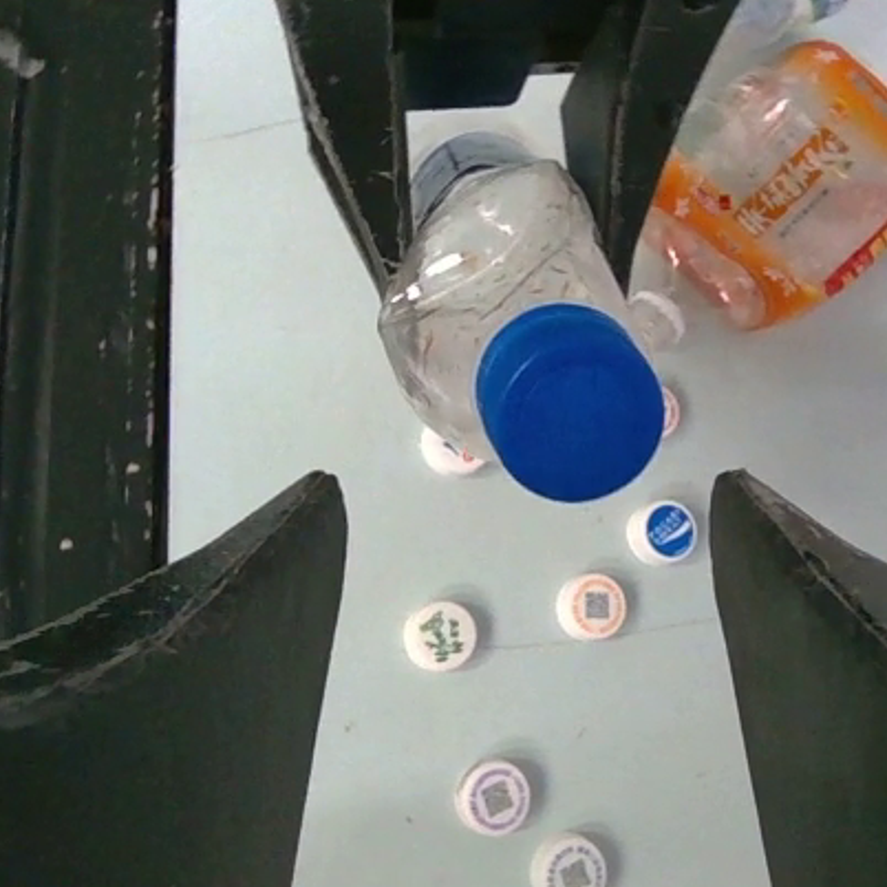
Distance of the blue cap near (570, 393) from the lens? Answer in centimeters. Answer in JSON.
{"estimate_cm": 15.2}
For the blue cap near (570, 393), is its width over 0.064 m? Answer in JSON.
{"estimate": false}
